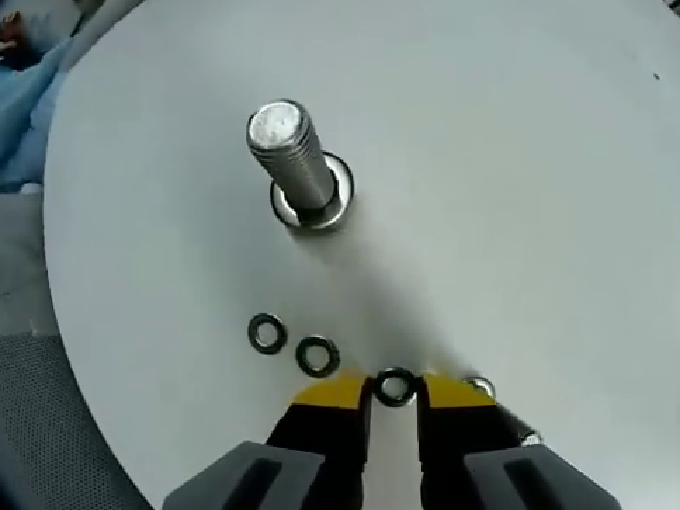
how about the dark washer at (395,387), is it farther than 9 cm from the camera
True or false?
=> true
how about the threaded stud at (291,156), is it farther than 3 cm from the camera
True or false?
=> true
how about the white table at (544,165), is it farther than 20 cm from the camera
True or false?
=> false
how about the point at (236,25), is it farther than 10 cm from the camera
True or false?
=> true
how about the point at (620,186), is it farther than 6 cm from the camera
True or false?
=> true
how about the point at (446,274), is it farther than 20 cm from the camera
True or false?
=> false
Please determine whether the point at (454,304) is closer to the camera than the point at (246,69). True or false?
=> true
How far into the scene is the point at (624,170), counting from the camera? [centimeters]
=> 11.9
